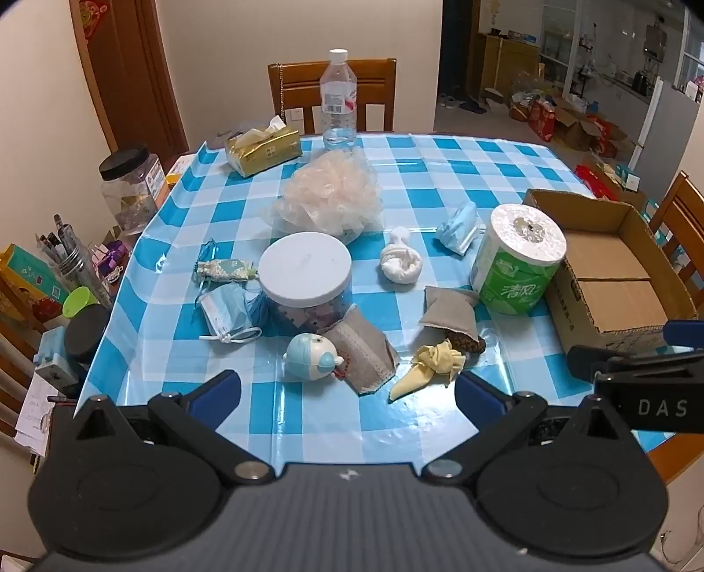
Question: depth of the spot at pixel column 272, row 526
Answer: About 0.044 meters

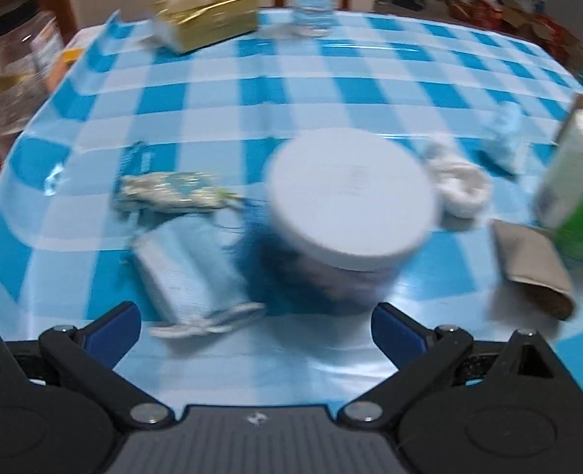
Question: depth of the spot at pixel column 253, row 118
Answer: About 0.342 meters

